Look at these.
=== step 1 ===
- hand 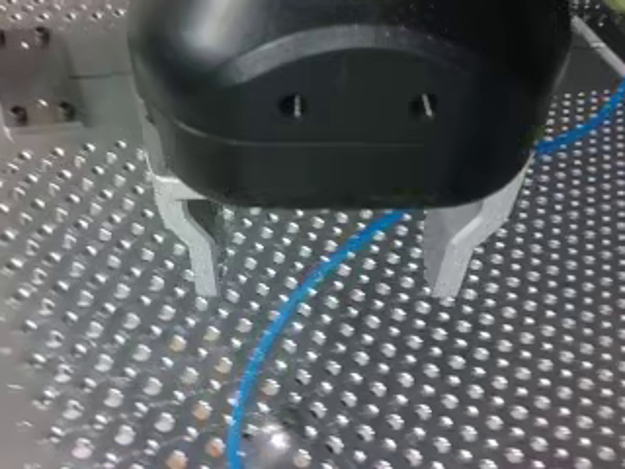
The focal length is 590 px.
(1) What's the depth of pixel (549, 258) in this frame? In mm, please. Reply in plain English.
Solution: It's about 454 mm away.
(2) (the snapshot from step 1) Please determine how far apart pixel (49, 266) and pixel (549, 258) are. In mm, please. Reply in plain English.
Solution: Looks like 348 mm.
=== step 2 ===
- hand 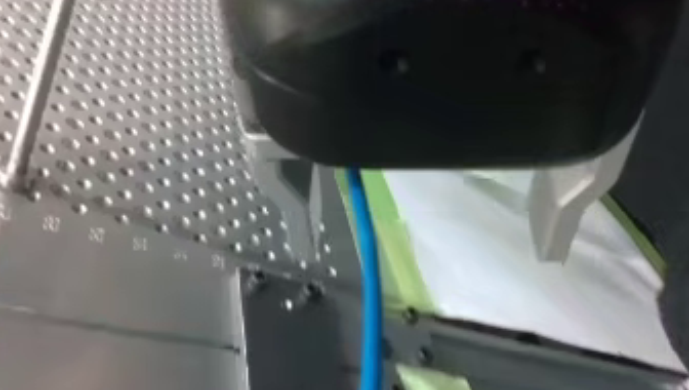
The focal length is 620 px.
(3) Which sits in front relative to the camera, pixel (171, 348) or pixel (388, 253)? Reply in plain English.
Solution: Pixel (171, 348), I think.
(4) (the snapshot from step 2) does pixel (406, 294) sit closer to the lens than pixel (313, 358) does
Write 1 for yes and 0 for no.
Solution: 0
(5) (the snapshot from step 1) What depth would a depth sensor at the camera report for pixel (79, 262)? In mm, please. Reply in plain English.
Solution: The depth is 336 mm.
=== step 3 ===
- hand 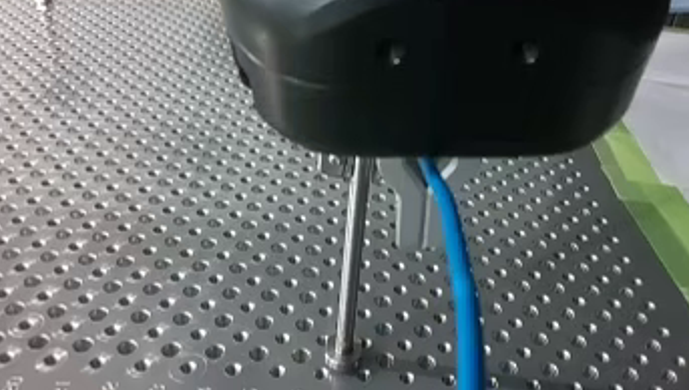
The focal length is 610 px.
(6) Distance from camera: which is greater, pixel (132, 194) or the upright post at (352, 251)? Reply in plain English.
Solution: Pixel (132, 194) is further.
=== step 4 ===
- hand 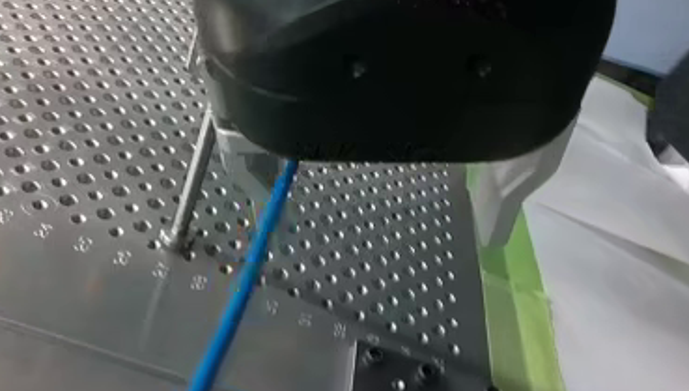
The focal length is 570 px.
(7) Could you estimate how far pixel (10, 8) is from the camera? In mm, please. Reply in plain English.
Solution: Approximately 410 mm.
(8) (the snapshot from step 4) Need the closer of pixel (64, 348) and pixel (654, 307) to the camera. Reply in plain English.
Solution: Pixel (64, 348) is closer.
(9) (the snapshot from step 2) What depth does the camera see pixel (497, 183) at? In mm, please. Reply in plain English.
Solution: Approximately 624 mm.
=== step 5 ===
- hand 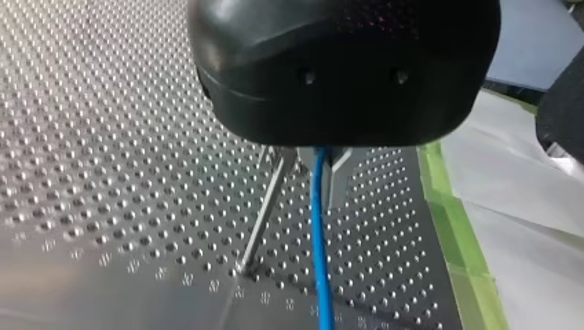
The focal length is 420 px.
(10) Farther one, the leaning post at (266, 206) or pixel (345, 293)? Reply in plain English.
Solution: Pixel (345, 293) is further away.
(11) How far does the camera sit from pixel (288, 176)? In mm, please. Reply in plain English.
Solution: The camera is 443 mm from pixel (288, 176).
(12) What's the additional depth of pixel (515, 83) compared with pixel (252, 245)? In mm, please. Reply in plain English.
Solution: The gap is 577 mm.
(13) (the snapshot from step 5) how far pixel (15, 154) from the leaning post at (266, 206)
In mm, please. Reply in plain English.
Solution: About 224 mm, straight-line.
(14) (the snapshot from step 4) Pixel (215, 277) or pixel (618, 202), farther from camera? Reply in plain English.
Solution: Pixel (618, 202) is further.
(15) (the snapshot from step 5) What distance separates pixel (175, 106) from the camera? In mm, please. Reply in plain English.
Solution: That's 474 mm.
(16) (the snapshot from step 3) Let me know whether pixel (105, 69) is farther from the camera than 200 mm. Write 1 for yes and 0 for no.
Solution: 1
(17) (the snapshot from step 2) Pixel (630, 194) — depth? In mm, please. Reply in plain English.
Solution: Somewhere near 790 mm.
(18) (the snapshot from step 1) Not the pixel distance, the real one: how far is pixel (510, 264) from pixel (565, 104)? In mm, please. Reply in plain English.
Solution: I get 237 mm.
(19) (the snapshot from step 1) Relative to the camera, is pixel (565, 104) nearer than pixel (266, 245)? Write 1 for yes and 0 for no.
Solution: 0
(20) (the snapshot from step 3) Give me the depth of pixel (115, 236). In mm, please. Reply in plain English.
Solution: Approximately 355 mm.
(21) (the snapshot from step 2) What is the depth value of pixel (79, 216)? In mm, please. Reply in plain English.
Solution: Depth: 309 mm.
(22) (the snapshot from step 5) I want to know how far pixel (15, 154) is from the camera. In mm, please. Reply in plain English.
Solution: About 350 mm.
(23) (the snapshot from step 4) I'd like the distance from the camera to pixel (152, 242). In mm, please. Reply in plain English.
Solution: Somewhere near 304 mm.
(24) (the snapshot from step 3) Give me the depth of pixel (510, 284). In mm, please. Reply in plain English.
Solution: 341 mm or so.
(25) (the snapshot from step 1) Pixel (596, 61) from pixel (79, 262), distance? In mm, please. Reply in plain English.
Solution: About 589 mm apart.
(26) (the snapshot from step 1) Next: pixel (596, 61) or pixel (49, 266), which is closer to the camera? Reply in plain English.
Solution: pixel (49, 266)
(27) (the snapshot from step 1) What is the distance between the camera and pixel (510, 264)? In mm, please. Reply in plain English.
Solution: 438 mm from the camera.
